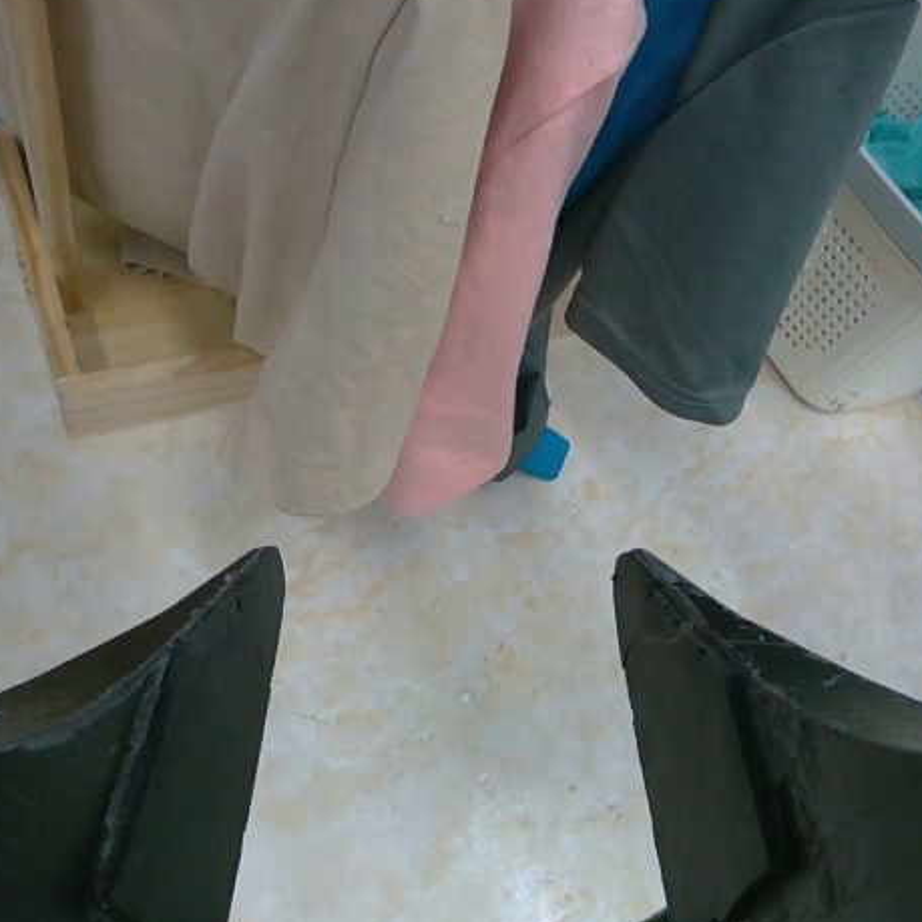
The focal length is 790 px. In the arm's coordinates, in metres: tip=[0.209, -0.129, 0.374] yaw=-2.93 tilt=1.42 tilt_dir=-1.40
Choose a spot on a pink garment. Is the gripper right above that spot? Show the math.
Pink garment: at (571, 45)
Going straight down, the gripper lands at: (285, 816)
Offset right in the picture ≈ 0.031 m
Offset up in the picture ≈ 0.162 m
Picture right, in the arm's axes = (cos(yaw), sin(yaw)) = (cos(-2.93), sin(-2.93)) = (-0.978, -0.210)
Picture up, in the arm's axes = (-sin(yaw), cos(yaw)) = (0.210, -0.978)
Move = offset right · picture right + offset up · picture up = 0.031 · (-0.978, -0.210) + 0.162 · (0.210, -0.978) = (0.004, -0.165) m
Goal = tip + move = (0.209, -0.129) + (0.004, -0.165) = (0.213, -0.294) m
Length of the move = √(0.004² + (-0.165)²) = 0.165 m
Lined up (within 0.02 m)? 0.165 ≥ 0.02, so no
